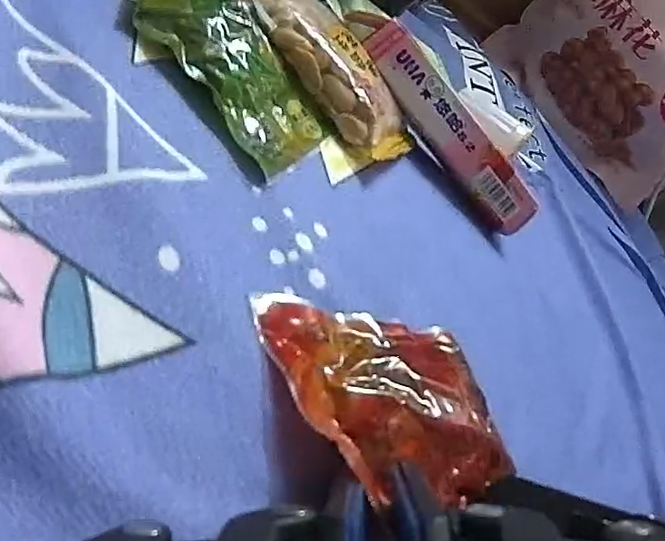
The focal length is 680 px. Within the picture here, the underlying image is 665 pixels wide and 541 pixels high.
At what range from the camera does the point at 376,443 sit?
0.150 metres

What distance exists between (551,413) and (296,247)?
5.32 inches

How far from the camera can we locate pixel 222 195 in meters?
0.184

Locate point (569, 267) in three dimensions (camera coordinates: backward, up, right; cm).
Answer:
(-36.6, 0.3, 13.3)

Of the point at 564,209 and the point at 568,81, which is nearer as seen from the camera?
the point at 564,209

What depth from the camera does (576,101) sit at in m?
0.557

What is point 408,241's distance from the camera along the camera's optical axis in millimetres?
249

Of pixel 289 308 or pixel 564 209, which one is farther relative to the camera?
pixel 564 209

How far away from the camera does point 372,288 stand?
214 millimetres

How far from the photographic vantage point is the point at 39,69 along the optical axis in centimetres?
15.4

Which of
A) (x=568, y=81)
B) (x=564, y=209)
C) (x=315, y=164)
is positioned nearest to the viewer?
(x=315, y=164)

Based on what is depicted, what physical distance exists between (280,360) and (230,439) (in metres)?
0.026

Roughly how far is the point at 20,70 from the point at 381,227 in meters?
0.136

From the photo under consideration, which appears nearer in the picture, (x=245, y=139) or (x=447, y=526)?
(x=447, y=526)

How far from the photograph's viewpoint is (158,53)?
0.643 feet

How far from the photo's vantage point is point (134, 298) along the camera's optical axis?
142 mm

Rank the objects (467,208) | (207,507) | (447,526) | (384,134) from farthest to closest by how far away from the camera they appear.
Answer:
(467,208), (384,134), (207,507), (447,526)

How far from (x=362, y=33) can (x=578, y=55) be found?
0.343 metres

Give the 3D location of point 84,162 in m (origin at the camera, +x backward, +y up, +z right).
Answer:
(-0.151, 0.026, -0.058)

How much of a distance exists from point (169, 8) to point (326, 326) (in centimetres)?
11.2

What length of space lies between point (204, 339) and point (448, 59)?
1.236ft

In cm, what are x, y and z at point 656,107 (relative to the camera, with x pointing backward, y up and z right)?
(-52.9, 14.7, 27.8)

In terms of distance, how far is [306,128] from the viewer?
0.795 ft
